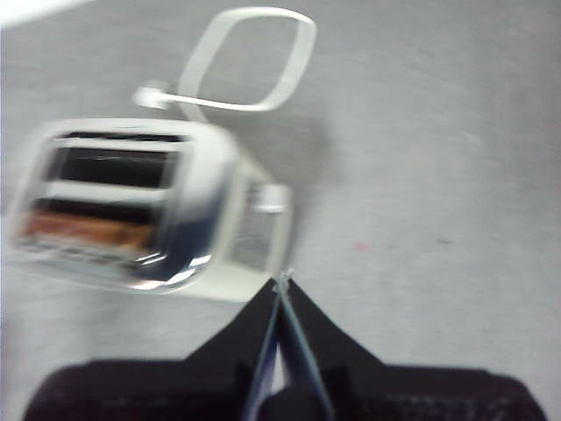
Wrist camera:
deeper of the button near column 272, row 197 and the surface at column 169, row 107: the surface at column 169, row 107
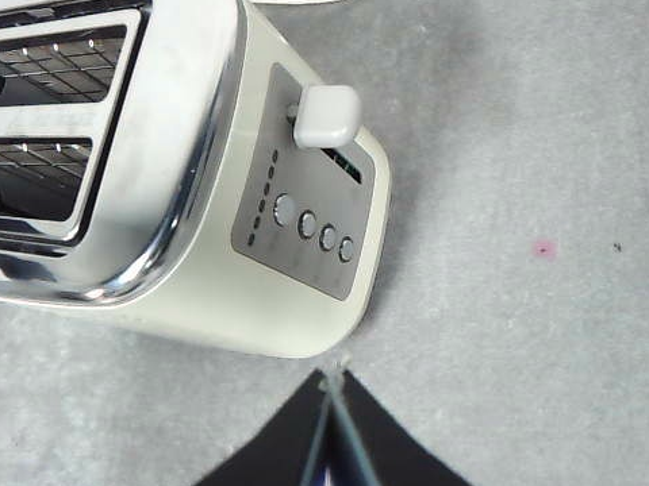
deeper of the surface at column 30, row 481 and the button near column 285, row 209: the surface at column 30, row 481
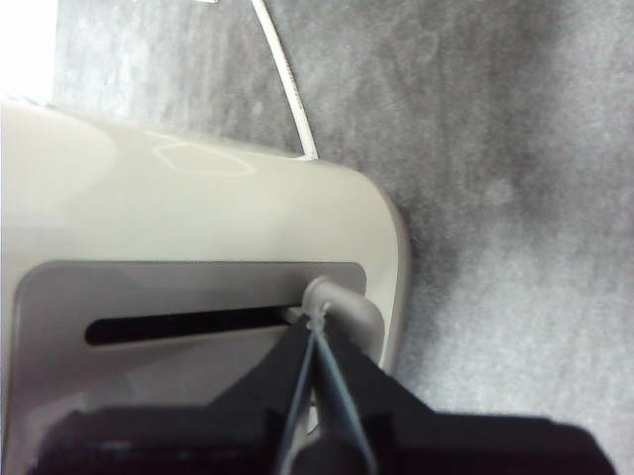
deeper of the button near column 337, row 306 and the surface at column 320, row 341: the button near column 337, row 306
